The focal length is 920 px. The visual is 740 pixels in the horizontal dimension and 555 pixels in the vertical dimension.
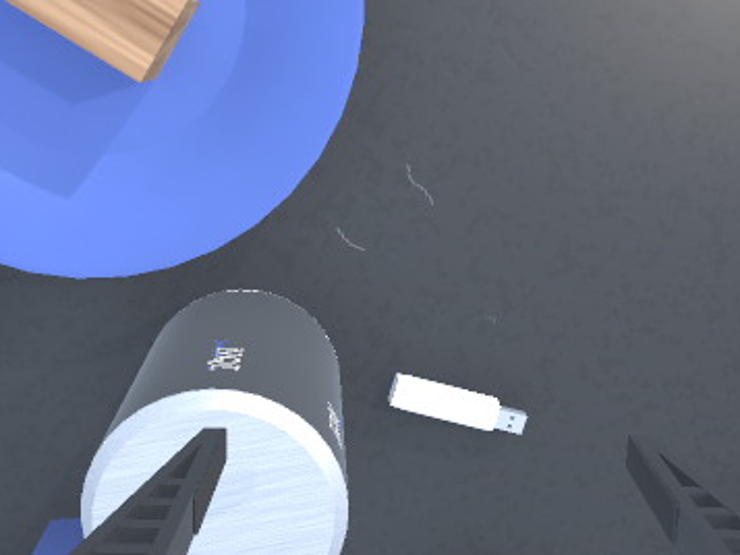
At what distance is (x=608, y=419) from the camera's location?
1.234 feet

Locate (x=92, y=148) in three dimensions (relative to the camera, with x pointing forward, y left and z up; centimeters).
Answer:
(33.3, 10.0, 4.7)

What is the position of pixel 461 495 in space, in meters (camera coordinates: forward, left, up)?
(0.381, -0.038, -0.090)

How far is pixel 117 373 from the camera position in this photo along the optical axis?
359mm

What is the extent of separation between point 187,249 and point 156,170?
32mm

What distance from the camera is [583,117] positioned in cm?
34.4

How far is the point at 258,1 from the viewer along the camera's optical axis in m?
0.32

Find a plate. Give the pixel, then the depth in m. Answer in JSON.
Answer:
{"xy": [67, 123], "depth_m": 0.330}

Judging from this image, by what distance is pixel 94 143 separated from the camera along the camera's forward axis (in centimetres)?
33.3

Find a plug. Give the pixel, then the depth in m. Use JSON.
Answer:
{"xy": [454, 404], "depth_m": 0.360}

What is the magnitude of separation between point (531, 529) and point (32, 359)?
21.2 centimetres

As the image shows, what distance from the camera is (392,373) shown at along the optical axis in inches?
14.40

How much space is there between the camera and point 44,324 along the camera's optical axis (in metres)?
0.35

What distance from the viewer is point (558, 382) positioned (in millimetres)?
371

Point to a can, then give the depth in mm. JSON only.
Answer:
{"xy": [272, 454], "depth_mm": 252}
